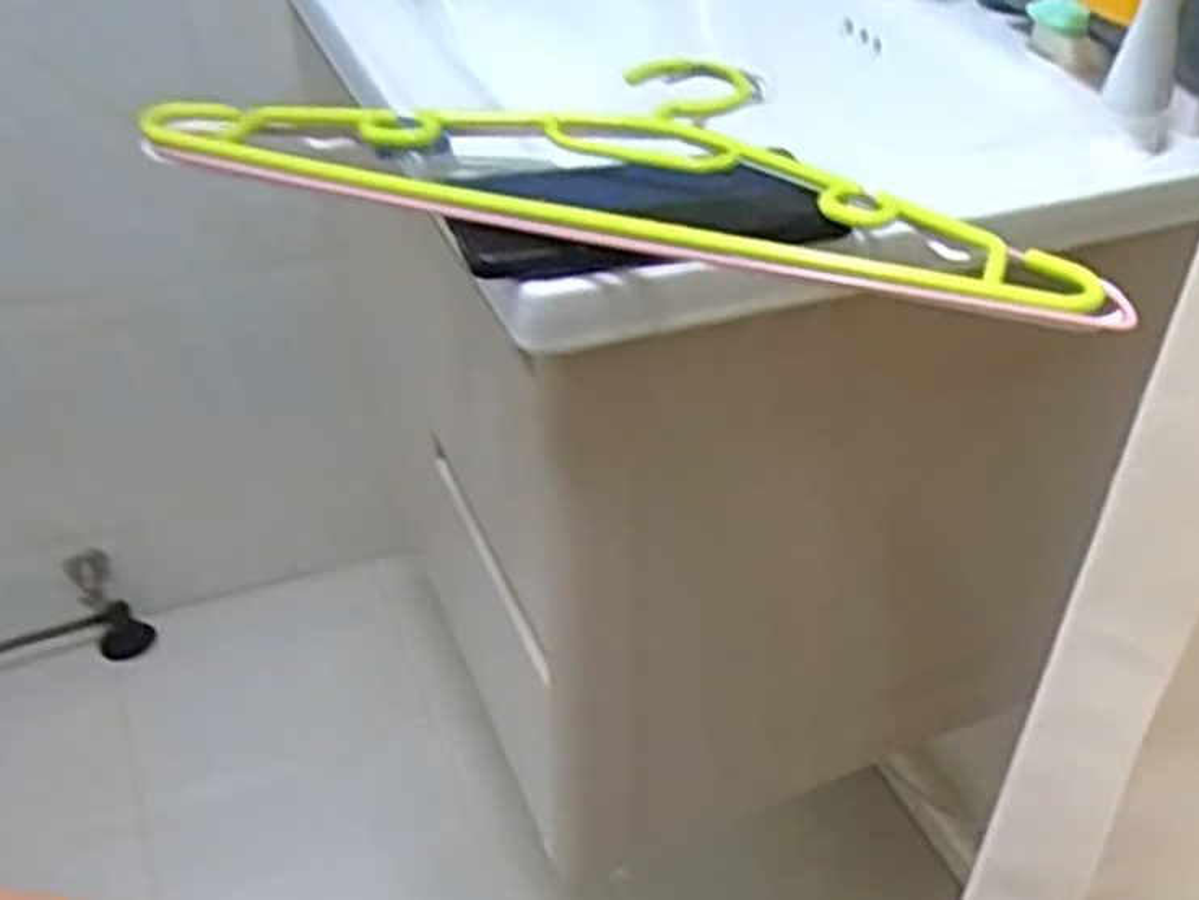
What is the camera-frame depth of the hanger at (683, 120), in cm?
52.8
